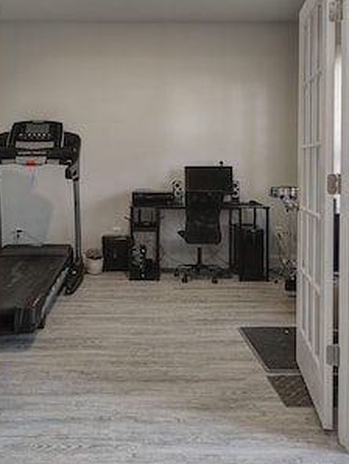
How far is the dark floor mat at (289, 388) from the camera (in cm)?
243.6
